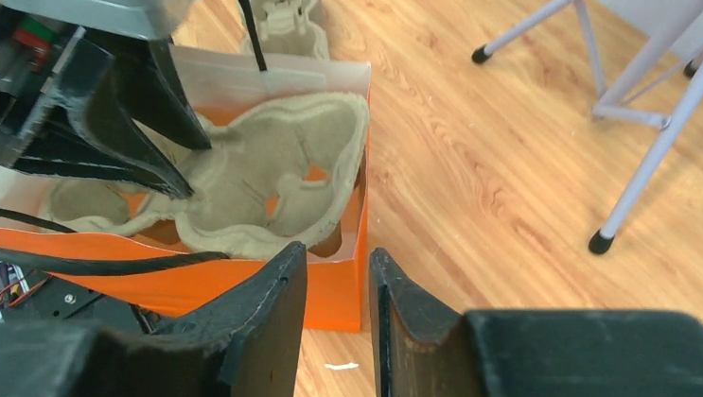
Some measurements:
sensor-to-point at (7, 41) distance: 4.3 inches
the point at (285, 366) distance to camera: 4.2 inches
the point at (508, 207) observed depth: 18.4 inches
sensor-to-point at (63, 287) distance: 17.3 inches
